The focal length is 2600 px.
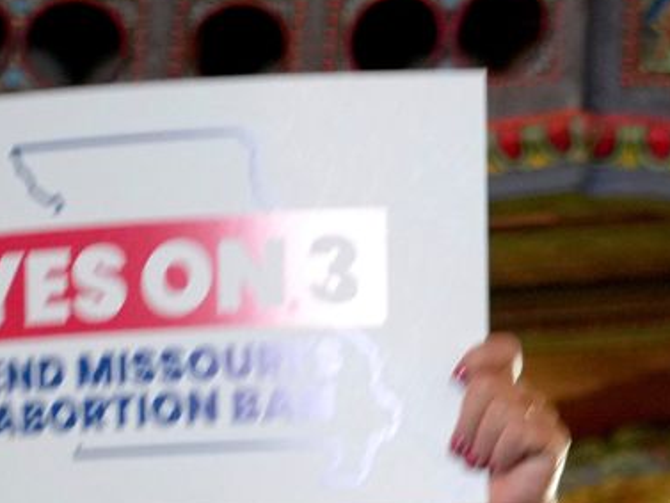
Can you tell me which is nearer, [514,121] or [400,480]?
[400,480]

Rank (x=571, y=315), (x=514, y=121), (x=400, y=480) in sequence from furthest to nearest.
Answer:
(x=571, y=315)
(x=514, y=121)
(x=400, y=480)

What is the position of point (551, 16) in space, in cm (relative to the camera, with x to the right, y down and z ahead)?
(61, -66, 743)

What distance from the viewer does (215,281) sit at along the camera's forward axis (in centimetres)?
219

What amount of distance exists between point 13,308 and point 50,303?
0.12 feet

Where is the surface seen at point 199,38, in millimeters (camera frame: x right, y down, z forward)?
(-400, -633, 7718)

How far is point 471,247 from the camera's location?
2.13 m

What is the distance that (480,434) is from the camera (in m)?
2.04

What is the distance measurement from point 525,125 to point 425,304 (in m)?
5.15

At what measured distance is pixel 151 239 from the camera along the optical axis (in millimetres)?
2206

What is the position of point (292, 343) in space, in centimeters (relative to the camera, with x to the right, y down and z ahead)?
(-4, 8, 216)

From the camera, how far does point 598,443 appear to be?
9.94 meters

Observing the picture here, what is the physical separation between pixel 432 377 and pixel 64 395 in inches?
13.0

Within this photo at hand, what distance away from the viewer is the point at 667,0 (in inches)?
297

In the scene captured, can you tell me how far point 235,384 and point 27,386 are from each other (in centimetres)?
20

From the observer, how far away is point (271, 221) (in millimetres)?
2173

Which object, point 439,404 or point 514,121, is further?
point 514,121

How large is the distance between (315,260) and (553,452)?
0.26 meters

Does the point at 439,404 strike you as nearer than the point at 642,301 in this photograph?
Yes

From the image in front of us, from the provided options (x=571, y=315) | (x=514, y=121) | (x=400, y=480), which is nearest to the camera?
(x=400, y=480)

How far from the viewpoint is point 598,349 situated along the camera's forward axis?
895 centimetres

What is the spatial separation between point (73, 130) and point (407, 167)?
0.30 meters

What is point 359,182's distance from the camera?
2.15 metres
